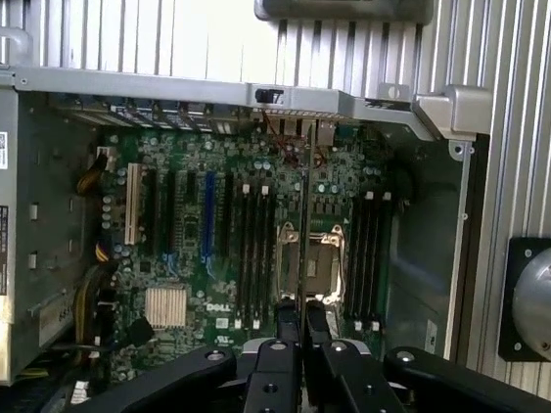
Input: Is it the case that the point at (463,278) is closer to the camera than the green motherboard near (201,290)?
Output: Yes.
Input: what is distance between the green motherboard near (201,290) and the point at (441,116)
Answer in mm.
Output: ~297 millimetres.
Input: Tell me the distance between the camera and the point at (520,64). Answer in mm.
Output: ~461 millimetres.
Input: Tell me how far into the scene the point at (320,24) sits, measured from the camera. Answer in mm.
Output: ~436 millimetres.
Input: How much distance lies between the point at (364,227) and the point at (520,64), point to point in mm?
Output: ~274 millimetres.
